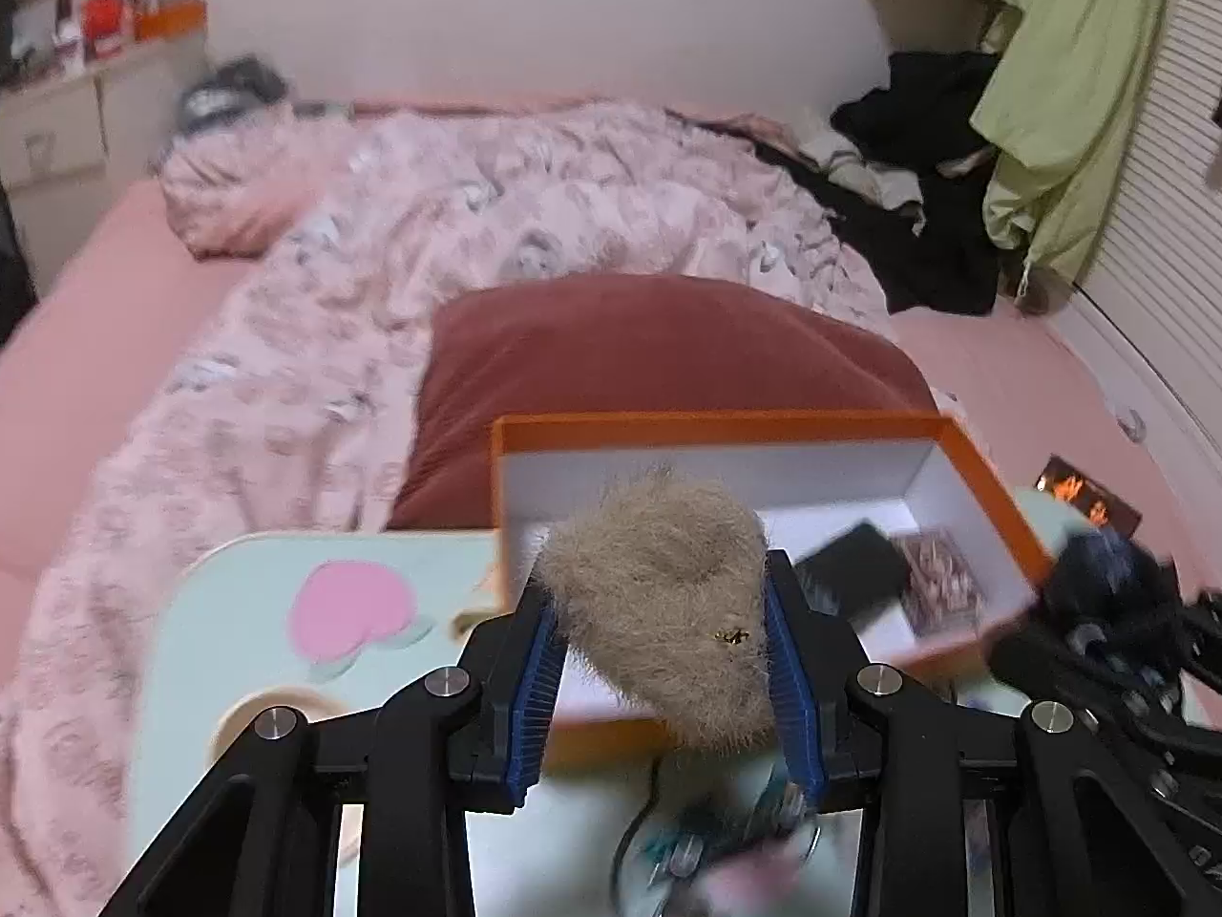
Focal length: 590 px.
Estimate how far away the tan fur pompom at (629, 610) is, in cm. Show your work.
True size ≈ 3.5 cm
Edge pixels: (556, 614), (762, 605)
Apparent size = √((762 - 556)² + (614 - 605)²) = 206 px
Depth = focal length × true size / apparent size = 590 × 3.5 / 206 = 10.0 cm
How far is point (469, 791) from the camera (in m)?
0.06
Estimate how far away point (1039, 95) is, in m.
0.76
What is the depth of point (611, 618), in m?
0.09
